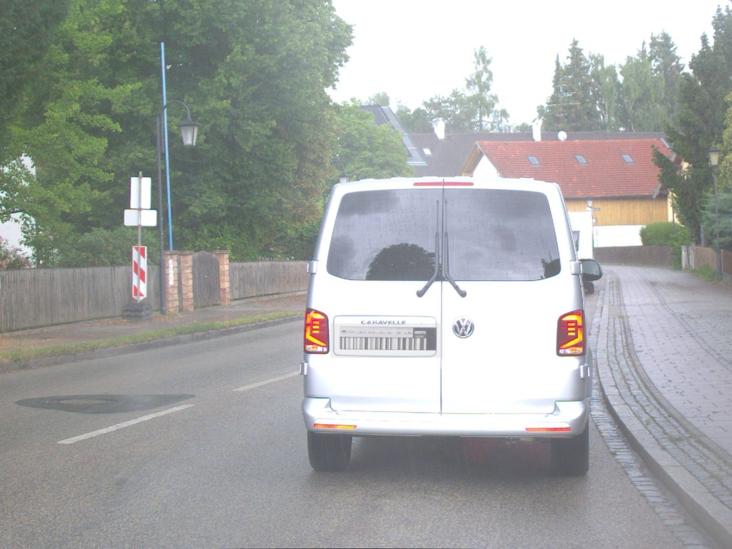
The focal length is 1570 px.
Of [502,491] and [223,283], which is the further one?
[223,283]

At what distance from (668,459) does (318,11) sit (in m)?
37.7

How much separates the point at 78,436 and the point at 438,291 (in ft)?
13.6

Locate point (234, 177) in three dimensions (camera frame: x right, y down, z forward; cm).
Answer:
(-349, -257, 4159)

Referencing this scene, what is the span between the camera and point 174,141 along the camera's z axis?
39.4m

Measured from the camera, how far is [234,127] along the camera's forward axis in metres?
38.9

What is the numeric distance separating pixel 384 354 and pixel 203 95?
32368mm

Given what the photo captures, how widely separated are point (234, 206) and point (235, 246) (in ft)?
5.37

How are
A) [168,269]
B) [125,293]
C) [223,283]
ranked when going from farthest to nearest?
1. [223,283]
2. [168,269]
3. [125,293]

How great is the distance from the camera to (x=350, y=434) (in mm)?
9578

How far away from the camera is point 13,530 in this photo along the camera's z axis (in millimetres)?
8507

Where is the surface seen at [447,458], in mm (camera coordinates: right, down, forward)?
(490, 1108, 9500)

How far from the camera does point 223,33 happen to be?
132 ft

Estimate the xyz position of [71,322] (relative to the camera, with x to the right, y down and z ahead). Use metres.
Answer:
(-5.25, 0.86, 27.88)

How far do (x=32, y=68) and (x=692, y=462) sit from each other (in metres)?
14.4

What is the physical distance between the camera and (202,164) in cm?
4159

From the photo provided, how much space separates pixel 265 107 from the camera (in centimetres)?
4022

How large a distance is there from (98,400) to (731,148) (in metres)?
37.5

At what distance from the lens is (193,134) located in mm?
38365

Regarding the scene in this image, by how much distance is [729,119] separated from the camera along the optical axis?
5541 cm

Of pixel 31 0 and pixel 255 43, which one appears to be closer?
pixel 31 0

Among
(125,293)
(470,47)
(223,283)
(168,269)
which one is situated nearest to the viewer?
(470,47)

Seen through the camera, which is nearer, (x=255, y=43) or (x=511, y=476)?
(x=511, y=476)
